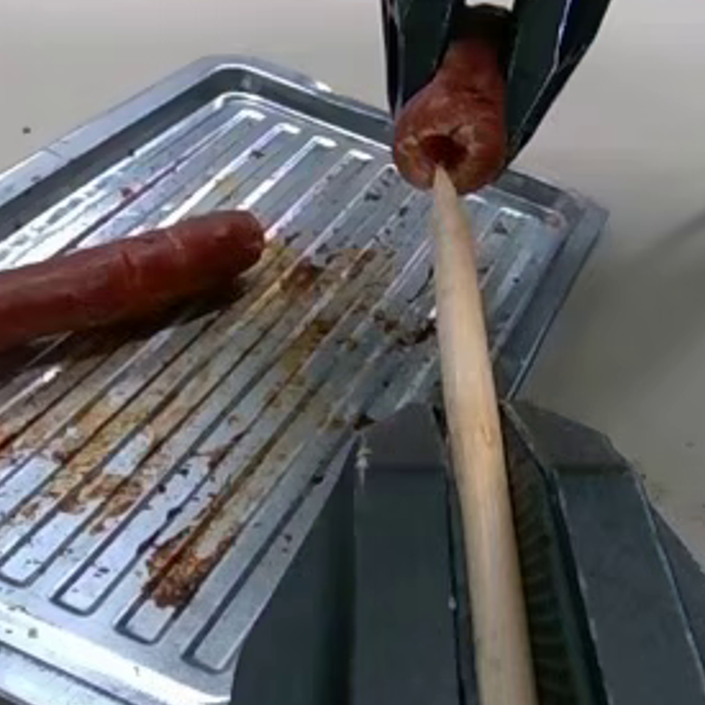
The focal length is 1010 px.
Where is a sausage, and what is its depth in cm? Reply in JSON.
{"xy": [129, 280], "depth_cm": 21.7}
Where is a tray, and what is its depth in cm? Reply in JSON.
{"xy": [67, 524], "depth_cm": 17.8}
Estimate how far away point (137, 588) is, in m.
0.169
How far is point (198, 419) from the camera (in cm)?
20.6
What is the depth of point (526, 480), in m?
0.081
